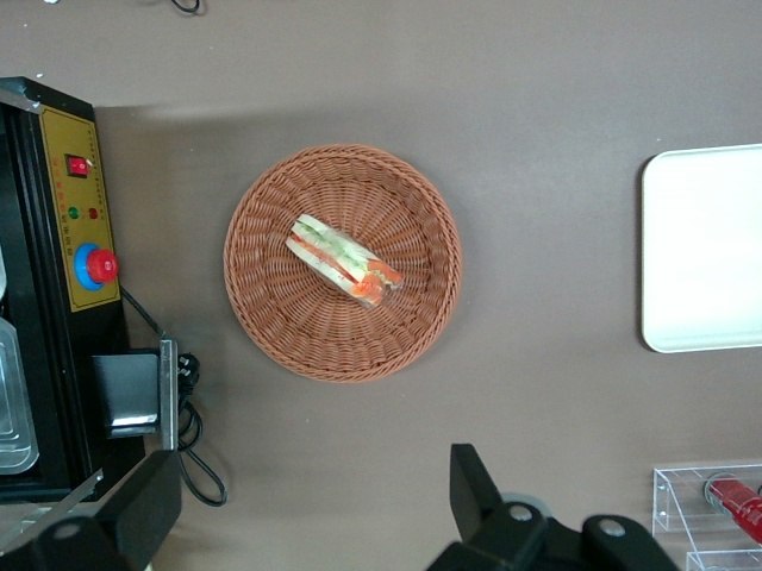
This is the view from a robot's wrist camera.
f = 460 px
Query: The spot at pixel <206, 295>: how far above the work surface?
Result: 0.0 centimetres
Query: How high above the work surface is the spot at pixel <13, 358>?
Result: 13.4 centimetres
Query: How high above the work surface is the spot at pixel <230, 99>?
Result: 0.0 centimetres
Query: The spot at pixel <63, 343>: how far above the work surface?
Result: 12.8 centimetres
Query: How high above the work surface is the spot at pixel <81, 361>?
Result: 10.8 centimetres
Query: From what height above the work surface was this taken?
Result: 62.1 centimetres
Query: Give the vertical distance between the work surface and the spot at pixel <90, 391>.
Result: 9.9 centimetres
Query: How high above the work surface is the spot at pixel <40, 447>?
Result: 13.4 centimetres
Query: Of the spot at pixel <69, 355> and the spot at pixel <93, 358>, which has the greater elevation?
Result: the spot at pixel <69, 355>
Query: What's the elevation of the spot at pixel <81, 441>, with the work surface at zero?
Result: 12.7 centimetres
